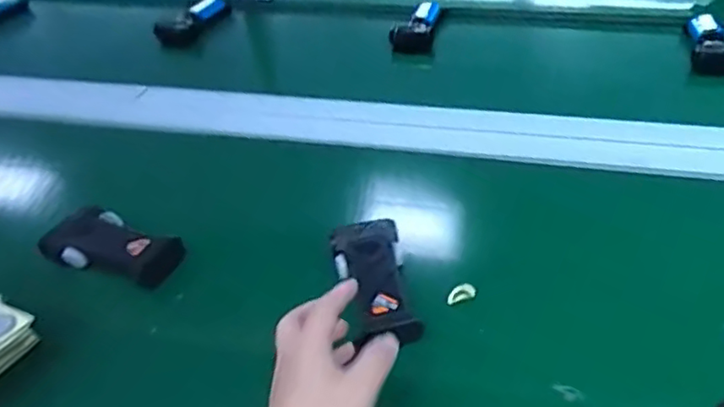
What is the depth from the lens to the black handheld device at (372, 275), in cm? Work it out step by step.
Edges: (373, 219), (403, 346)
Physical span across the line of sight ~ 13.2 cm
Apparent span = sqrt((403 - 373)**2 + (346 - 219)**2) = 130 px
Focal length ~ 610 px
Distance = focal length * physical span / apparent span = 610 * 13.2 / 130 = 61.9 cm
